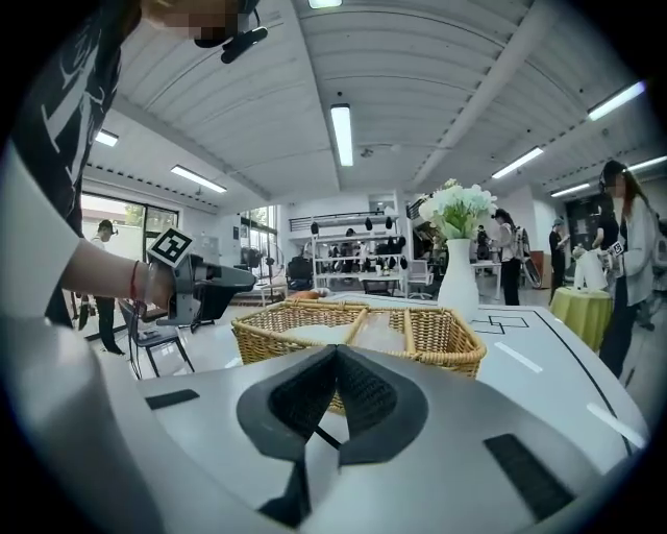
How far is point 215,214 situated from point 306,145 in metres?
3.573

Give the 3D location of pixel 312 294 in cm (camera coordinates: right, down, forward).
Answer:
(-47.9, 51.0, 302.0)

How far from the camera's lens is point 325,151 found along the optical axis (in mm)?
2266

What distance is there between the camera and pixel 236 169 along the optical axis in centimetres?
245.0

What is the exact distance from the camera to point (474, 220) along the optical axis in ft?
0.890

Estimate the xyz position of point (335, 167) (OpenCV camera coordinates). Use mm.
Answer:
(-26, -1893, 2608)

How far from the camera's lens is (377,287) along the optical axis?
2928 mm

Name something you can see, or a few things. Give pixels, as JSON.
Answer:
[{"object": "box", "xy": [360, 334]}]

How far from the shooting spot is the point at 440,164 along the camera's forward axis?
255.2cm

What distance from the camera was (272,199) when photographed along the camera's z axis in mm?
3870

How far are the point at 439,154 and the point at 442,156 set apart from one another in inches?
3.37

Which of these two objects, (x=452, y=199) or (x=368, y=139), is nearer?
(x=452, y=199)

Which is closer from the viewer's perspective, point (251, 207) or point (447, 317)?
point (447, 317)

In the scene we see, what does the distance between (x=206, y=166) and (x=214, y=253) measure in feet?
8.202

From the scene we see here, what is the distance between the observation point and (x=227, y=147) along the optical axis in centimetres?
182.6

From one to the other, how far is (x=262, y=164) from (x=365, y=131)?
1.955 meters

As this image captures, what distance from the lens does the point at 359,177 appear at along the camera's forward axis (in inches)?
132.72

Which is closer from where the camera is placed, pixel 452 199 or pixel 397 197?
pixel 452 199
